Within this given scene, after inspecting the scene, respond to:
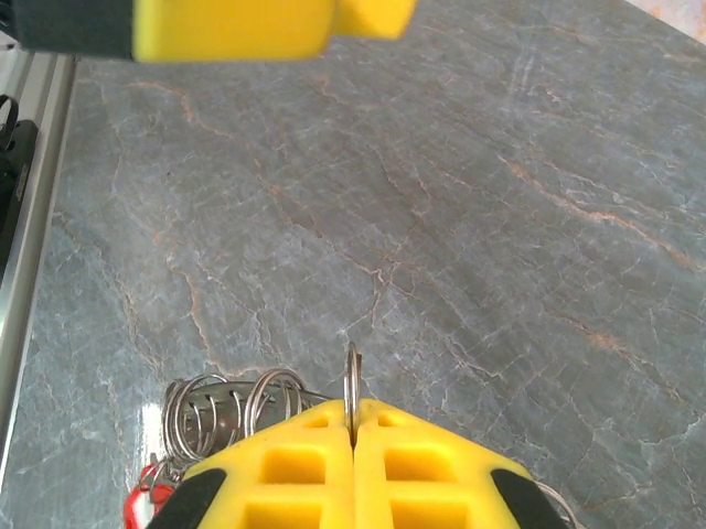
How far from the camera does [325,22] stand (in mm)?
91

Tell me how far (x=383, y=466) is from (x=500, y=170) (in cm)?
34.8

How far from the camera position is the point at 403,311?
0.952 ft

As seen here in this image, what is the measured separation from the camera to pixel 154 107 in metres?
0.460

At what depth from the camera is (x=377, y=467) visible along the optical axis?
65mm

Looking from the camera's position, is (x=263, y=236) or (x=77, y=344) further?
(x=263, y=236)

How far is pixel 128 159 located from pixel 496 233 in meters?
0.341

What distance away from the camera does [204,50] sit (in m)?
0.086

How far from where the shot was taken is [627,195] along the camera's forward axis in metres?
0.348

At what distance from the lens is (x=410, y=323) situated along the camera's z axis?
0.284 metres

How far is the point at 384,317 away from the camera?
0.944 ft

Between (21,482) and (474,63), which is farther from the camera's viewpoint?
(474,63)

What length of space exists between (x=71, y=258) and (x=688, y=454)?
42.5 centimetres

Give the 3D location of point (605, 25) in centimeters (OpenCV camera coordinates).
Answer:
(30.7, -29.2, 53.0)

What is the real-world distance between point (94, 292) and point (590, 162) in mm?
415

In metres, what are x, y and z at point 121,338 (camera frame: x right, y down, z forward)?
(-0.157, 0.052, 0.286)

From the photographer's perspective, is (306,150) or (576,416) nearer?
(576,416)
